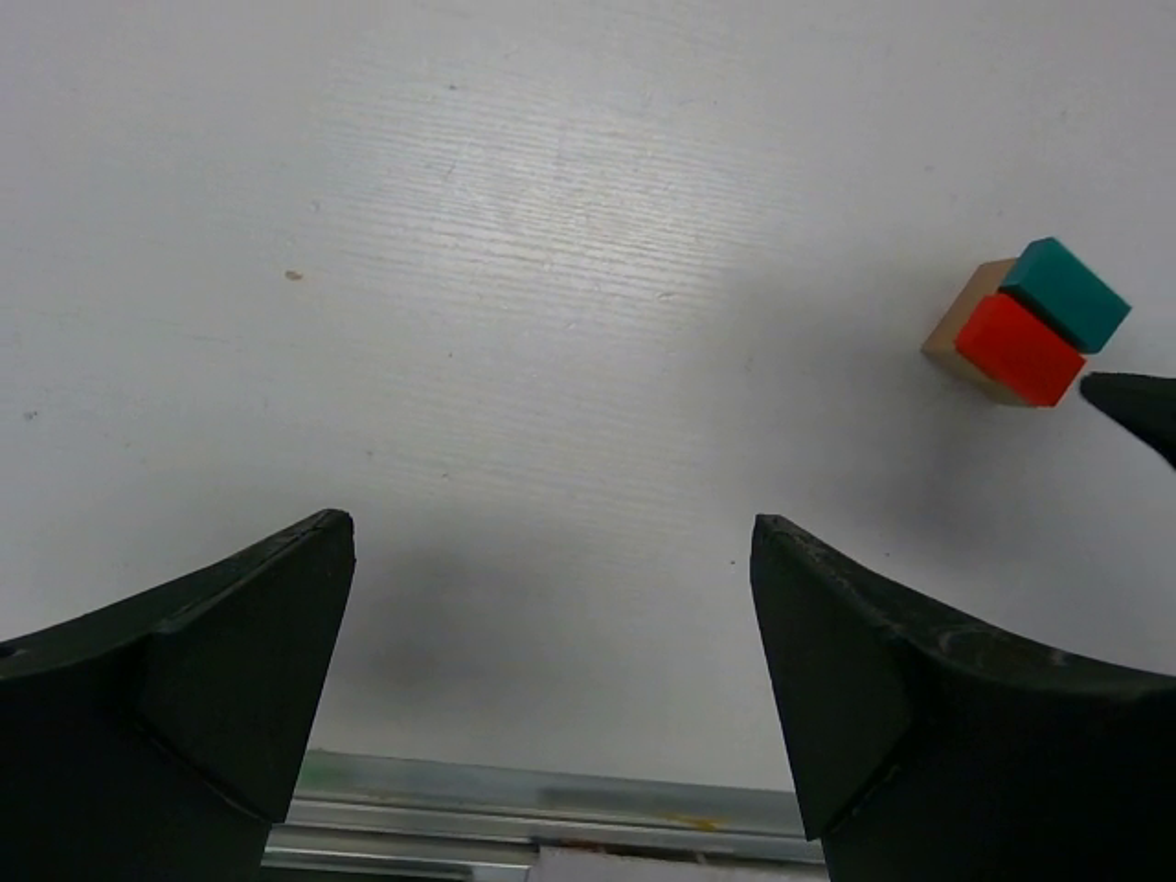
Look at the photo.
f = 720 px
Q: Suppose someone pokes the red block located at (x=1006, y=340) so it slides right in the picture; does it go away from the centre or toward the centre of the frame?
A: away from the centre
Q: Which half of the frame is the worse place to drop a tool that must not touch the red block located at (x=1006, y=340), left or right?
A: right
